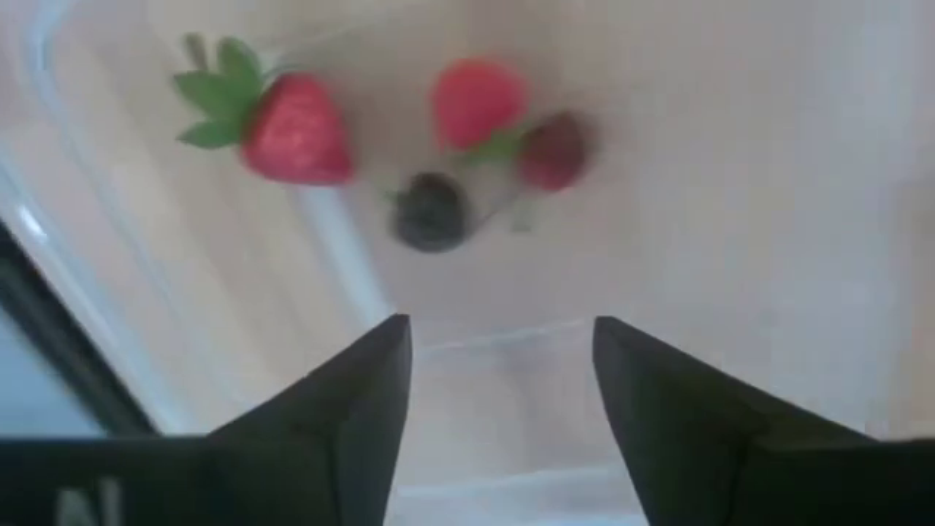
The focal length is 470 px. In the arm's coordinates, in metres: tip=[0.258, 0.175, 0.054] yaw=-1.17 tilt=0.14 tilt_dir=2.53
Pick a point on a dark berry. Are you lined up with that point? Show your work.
Dark berry: at (431, 209)
Going straight down, the gripper lands at: (517, 244)
Offset right in the image ≈ -0.029 m
Offset up in the image ≈ 0.012 m
Image right, in the arm's axes = (cos(yaw), sin(yaw)) = (cos(-1.17), sin(-1.17)) = (0.390, -0.921)
Image up, in the arm's axes = (-sin(yaw), cos(yaw)) = (0.921, 0.390)
Move = offset right · image right + offset up · image up = -0.029 · (0.390, -0.921) + 0.012 · (0.921, 0.390) = (0.000, 0.031) m
New position = tip + move = (0.258, 0.175) + (0.000, 0.031) = (0.258, 0.206) m
Length of the move = √(0.000² + 0.031²) = 0.031 m
Lined up (within 0.02 m)? 0.031 ≥ 0.02, so no
